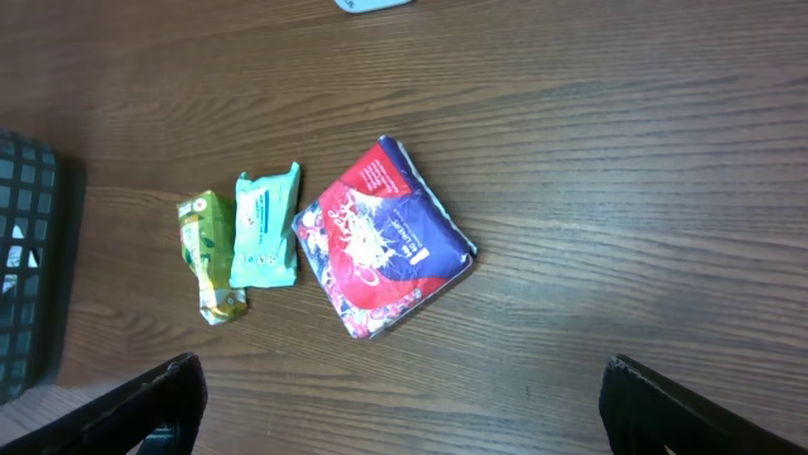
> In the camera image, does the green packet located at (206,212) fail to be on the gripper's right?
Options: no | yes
yes
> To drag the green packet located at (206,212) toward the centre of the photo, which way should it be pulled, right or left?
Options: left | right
right
